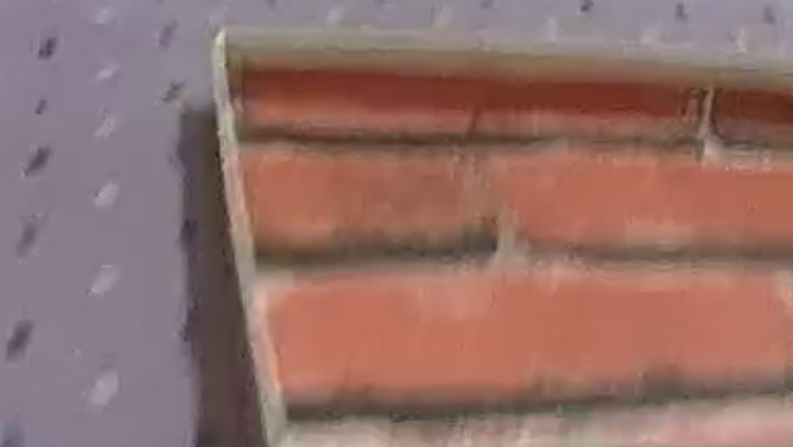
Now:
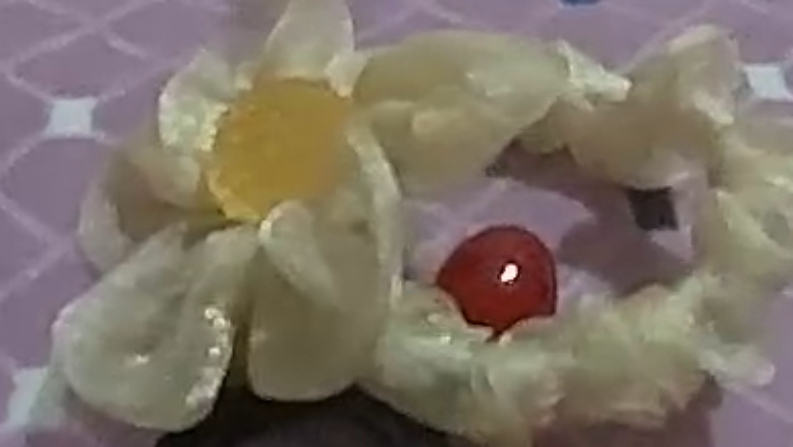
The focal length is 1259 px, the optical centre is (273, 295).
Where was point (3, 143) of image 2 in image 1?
out of view
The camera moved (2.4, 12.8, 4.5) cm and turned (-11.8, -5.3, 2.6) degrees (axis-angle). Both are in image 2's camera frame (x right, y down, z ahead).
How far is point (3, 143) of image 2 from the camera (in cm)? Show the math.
Same point in image 1: out of view, so can't triangulate
Depth: about 18.1 cm
